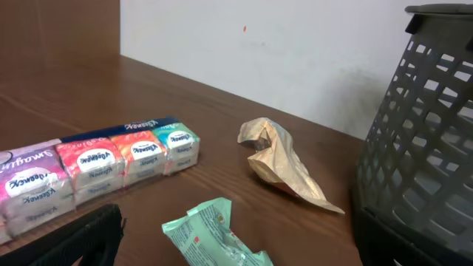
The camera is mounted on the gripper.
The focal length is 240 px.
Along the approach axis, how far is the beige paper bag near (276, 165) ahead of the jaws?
0.217 meters
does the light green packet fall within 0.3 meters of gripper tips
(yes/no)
yes
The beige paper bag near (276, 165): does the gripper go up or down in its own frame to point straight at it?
down
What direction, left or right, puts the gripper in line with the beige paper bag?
right
